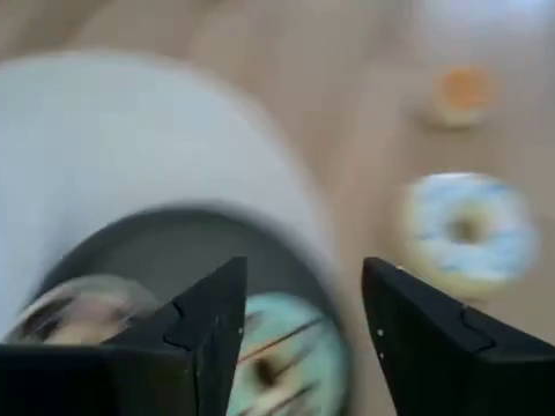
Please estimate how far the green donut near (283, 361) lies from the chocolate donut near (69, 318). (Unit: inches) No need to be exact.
4 inches
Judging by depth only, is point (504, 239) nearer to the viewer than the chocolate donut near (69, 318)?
No
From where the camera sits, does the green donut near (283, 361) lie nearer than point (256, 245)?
Yes
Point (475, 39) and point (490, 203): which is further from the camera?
Point (475, 39)
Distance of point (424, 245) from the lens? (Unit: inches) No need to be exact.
9 inches
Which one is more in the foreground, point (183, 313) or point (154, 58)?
Point (183, 313)
